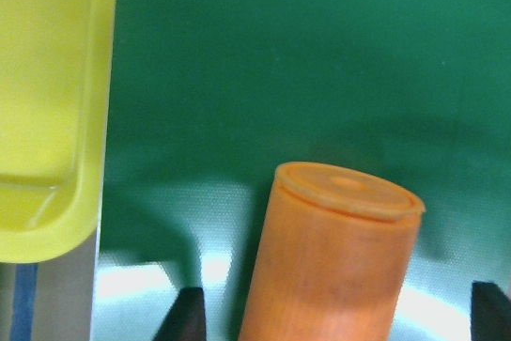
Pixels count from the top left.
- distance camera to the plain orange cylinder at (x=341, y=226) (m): 0.127
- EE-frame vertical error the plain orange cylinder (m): up: 0.036
